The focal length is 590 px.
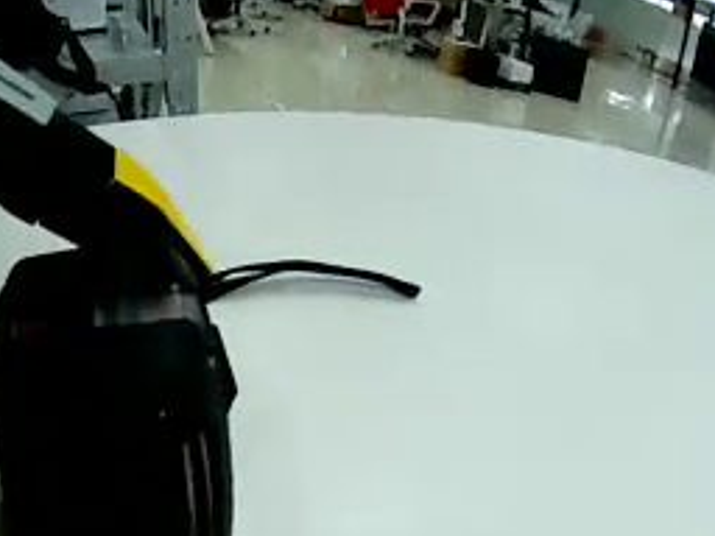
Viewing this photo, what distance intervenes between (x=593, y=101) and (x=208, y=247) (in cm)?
518.5

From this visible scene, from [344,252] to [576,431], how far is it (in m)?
0.143

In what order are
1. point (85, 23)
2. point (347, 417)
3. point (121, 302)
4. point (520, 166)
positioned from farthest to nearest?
1. point (85, 23)
2. point (520, 166)
3. point (347, 417)
4. point (121, 302)

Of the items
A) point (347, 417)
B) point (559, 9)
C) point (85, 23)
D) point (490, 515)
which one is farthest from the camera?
point (559, 9)

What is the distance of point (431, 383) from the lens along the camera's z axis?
0.753 ft

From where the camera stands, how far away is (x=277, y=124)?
0.466m

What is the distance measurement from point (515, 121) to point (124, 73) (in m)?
3.163

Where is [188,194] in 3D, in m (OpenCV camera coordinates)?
(-0.096, -0.045, 0.337)

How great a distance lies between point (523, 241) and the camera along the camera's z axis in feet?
1.185

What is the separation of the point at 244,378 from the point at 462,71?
4.597m

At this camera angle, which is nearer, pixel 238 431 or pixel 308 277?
pixel 238 431

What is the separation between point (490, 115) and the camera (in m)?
3.593

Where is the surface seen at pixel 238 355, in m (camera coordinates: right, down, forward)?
(-0.046, 0.034, 0.222)

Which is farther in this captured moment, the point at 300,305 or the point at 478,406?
the point at 300,305

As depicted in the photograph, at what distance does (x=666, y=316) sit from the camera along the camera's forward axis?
332 millimetres

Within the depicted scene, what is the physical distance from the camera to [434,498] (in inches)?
7.16

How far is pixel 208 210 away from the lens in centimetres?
32.3

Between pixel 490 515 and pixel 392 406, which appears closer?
pixel 490 515

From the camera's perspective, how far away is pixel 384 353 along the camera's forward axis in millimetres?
240

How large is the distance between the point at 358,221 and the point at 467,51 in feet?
14.764

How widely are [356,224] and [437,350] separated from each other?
0.350 ft

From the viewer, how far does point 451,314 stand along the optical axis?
0.275 m

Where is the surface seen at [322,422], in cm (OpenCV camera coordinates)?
(-1.2, 5.3, 20.0)
